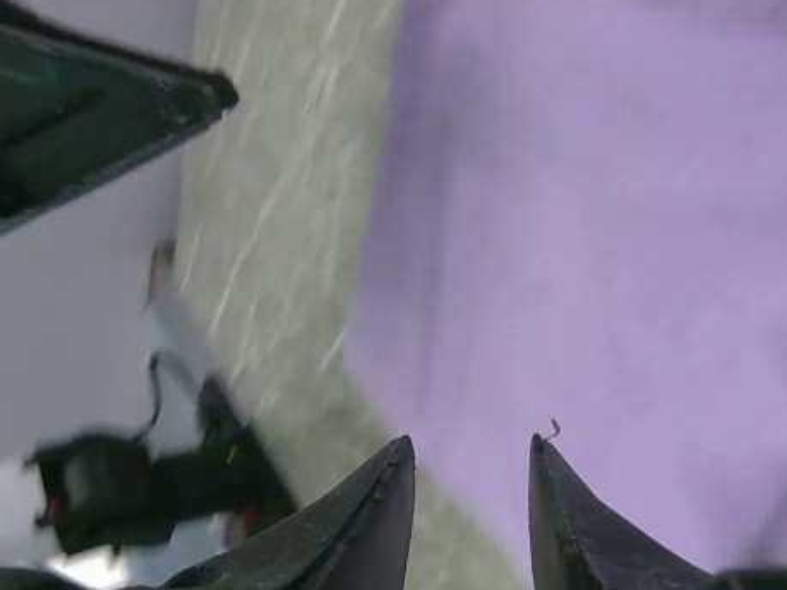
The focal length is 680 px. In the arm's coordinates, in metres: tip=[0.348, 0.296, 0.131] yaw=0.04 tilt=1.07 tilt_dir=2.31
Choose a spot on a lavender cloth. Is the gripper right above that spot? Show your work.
Lavender cloth: pixel (679, 228)
Where the gripper would land: (745, 395)
Error right in the picture ≈ -0.026 m
Error up in the picture ≈ 0.055 m
Picture right, in the arm's axes = (cos(yaw), sin(yaw)) = (cos(0.04), sin(0.04)) = (0.999, 0.040)
Picture up, in the arm's axes = (-sin(yaw), cos(yaw)) = (-0.040, 0.999)
Move = error right × picture right + error up × picture up = -0.026 × (0.999, 0.040) + 0.055 × (-0.040, 0.999) = (-0.028, 0.054) m
Goal = tip + move = (0.348, 0.296) + (-0.028, 0.054) = (0.320, 0.350) m
Length of the move = √((-0.028)² + 0.054²) = 0.061 m
Lined up (within 0.02 m)? 0.061 ≥ 0.02, so no
